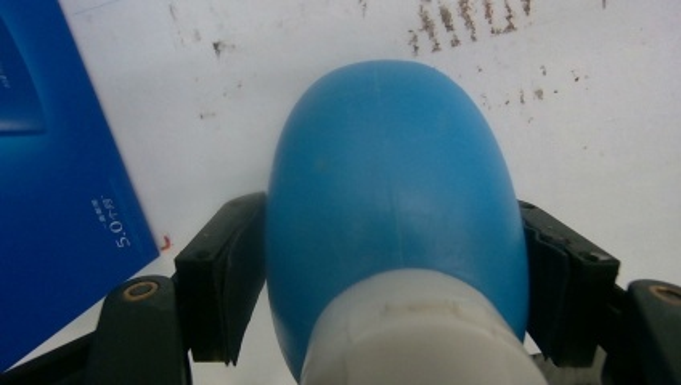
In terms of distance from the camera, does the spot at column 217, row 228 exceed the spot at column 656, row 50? No
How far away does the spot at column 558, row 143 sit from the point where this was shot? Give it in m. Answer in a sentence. It's about 0.215 m away.
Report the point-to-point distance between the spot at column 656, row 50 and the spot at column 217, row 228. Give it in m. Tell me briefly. Roughly 0.258 m in a straight line.
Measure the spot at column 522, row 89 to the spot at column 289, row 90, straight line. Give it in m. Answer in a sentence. They're about 0.140 m apart.
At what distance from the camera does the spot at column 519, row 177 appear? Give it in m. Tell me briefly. Roughly 0.222 m from the viewpoint.
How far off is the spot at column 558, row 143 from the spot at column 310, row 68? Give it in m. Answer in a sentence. That's roughly 0.159 m.
